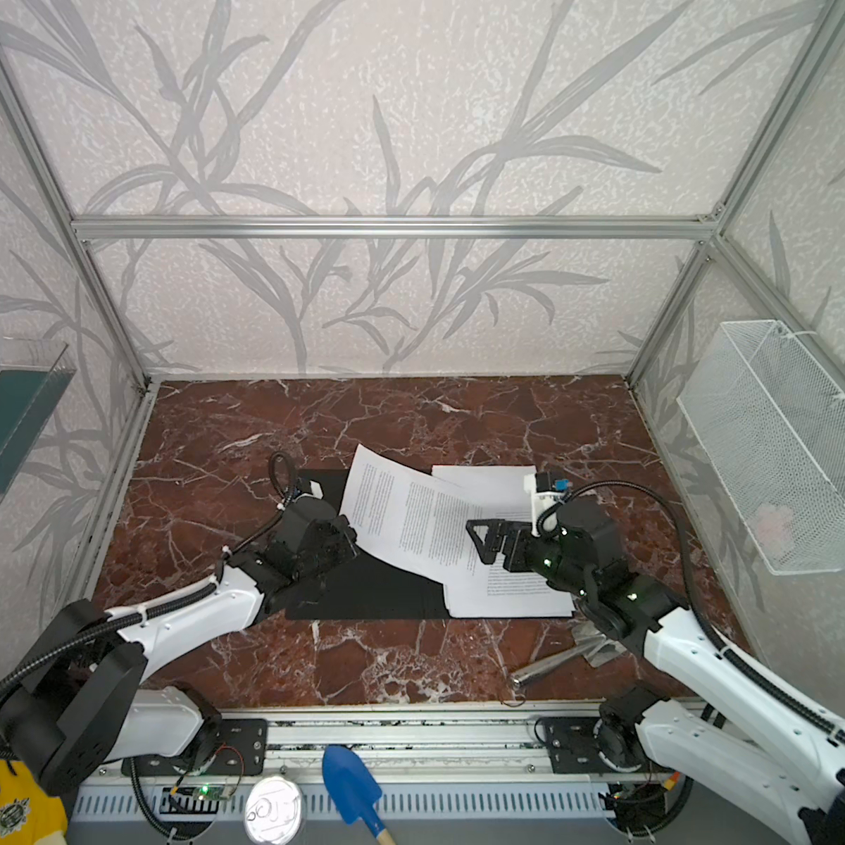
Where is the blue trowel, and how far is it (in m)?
(353, 788), 0.719 m
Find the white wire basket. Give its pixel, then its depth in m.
(843, 503), 0.601 m
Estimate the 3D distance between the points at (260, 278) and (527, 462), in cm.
67.7
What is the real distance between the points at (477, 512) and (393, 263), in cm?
52.4
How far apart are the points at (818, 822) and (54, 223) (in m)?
1.258
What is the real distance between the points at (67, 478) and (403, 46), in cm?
94.2
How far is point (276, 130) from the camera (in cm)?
85.7
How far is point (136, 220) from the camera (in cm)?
95.9
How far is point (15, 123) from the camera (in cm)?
79.9
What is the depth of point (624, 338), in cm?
120.3
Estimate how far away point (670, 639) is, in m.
0.539
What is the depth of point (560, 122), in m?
0.852
